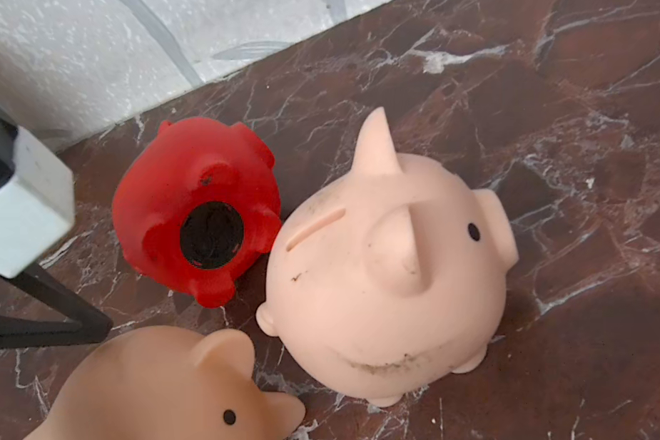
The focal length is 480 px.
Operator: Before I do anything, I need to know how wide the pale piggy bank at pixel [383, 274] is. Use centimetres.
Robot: 10.4 cm
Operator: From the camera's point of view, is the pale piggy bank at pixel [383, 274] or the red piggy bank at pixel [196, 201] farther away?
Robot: The red piggy bank
